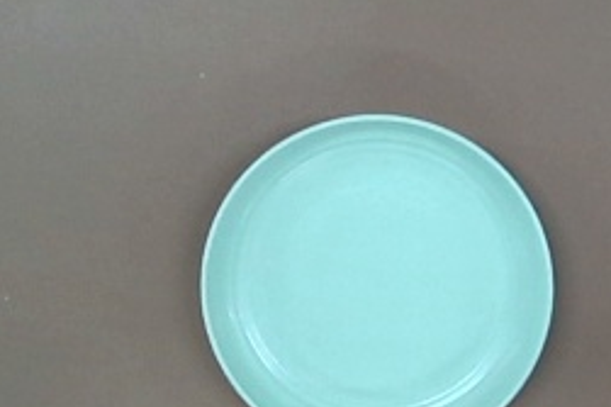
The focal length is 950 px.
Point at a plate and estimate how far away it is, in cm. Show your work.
Pixel: (376, 264)
Edge pixels: (203, 287), (551, 287)
Size in pixels = 551 - 203 = 348 px
Actual size ~ 19.9 cm
Depth = focal length * actual size / size in pixels = 950 * 19.9 / 348 = 54.3 cm
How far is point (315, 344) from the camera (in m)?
0.559
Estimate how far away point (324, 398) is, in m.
0.565
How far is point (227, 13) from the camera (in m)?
0.533
